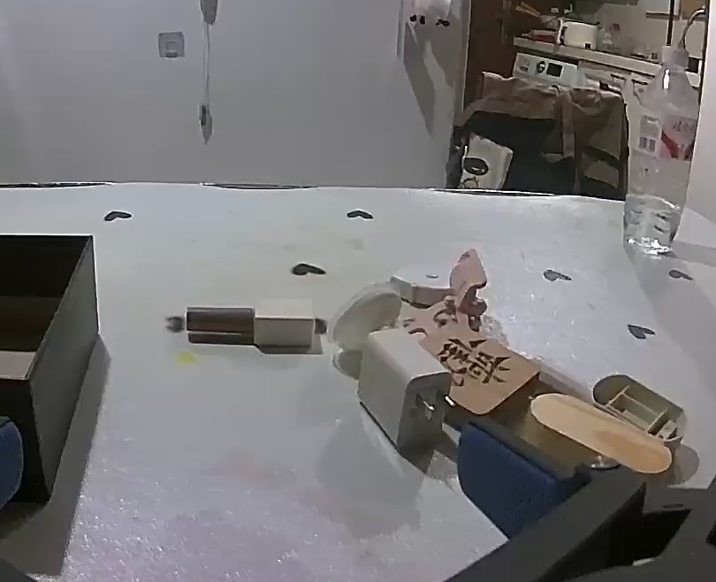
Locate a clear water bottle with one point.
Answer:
[658,173]

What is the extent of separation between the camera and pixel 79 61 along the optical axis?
4.330ft

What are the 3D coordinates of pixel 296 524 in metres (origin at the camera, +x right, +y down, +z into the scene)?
(-0.025, 0.107, 0.289)

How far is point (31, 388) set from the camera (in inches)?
9.69

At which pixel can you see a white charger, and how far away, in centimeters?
(406, 384), 33.5 centimeters

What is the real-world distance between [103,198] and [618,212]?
0.656 metres

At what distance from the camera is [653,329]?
20.49 inches

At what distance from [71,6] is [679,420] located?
4.619 feet

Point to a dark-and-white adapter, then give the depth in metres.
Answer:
(250, 326), 0.440 metres

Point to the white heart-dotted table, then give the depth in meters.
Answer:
(241, 233), 0.631 meters

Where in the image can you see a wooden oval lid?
(595, 430)

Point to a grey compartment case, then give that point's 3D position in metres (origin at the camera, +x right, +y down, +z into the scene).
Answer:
(638, 406), at (0.174, 0.070, 0.376)

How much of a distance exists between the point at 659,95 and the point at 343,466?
56.2cm

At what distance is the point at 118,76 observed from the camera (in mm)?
1353

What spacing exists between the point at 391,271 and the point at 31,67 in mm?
1147

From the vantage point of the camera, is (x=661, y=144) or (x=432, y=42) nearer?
(x=661, y=144)

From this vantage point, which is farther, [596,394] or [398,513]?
[596,394]

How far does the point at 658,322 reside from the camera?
53.5 centimetres

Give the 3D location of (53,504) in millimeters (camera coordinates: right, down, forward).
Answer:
(-138, 102, 273)

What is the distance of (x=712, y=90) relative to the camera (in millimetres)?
1989

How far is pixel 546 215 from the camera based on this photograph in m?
0.794

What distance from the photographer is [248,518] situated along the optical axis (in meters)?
0.289

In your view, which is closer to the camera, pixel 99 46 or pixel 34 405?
pixel 34 405
